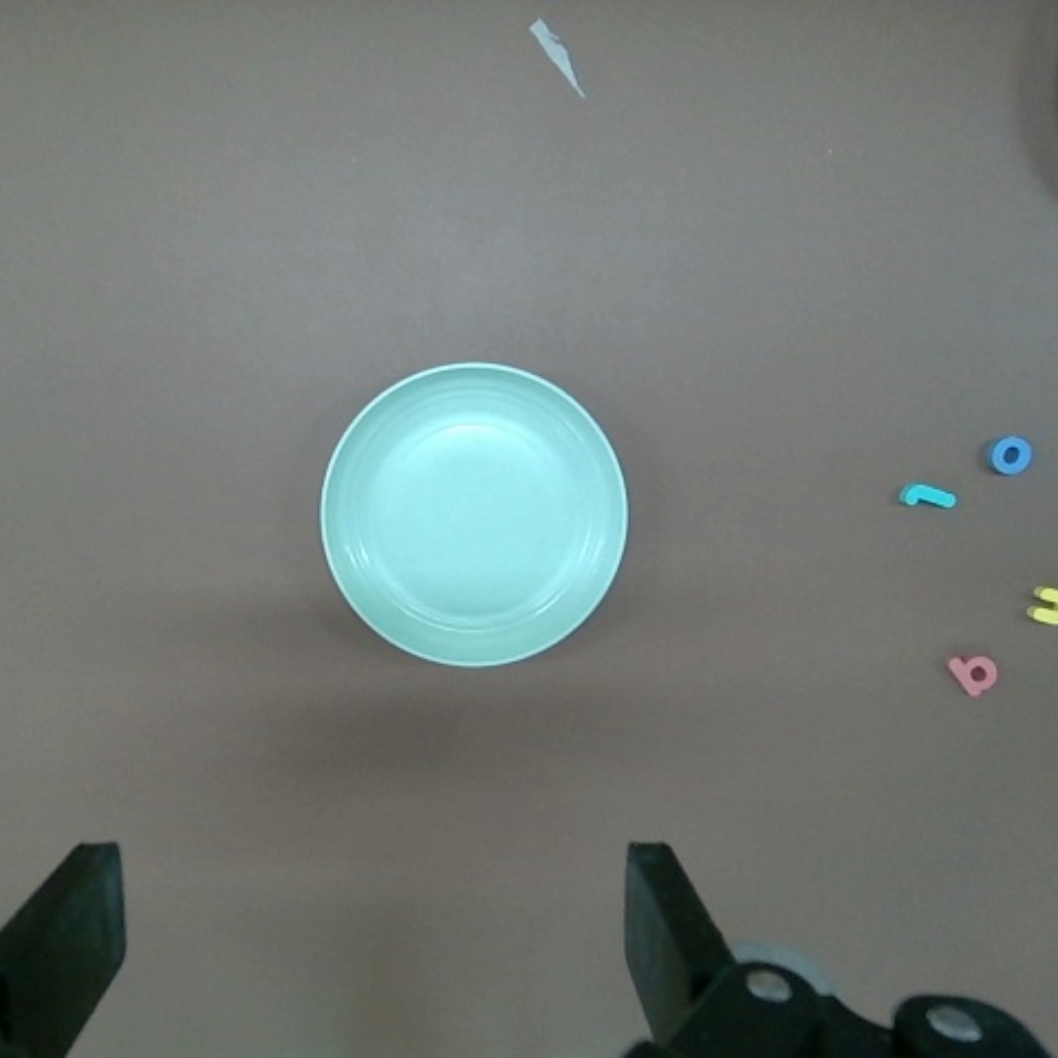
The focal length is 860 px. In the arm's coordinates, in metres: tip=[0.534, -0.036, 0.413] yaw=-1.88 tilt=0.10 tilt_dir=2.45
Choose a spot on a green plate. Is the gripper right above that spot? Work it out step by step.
Green plate: pixel (474, 508)
Where the gripper would land: (437, 521)
Gap right in the picture ~ 0.026 m
Gap up in the picture ~ 0.008 m
Picture right, in the arm's axes = (cos(yaw), sin(yaw)) = (cos(-1.88), sin(-1.88)) = (-0.304, -0.953)
Picture up, in the arm's axes = (-sin(yaw), cos(yaw)) = (0.953, -0.304)
Move = gap right * picture right + gap up * picture up = 0.026 * (-0.304, -0.953) + 0.008 * (0.953, -0.304) = (0.000, -0.027) m
Goal = tip + move = (0.534, -0.036) + (0.000, -0.027) = (0.534, -0.063) m
Length of the move = sqrt(0.000**2 + (-0.027)**2) = 0.027 m
Lined up (within 0.02 m)? 0.027 >= 0.02, so no
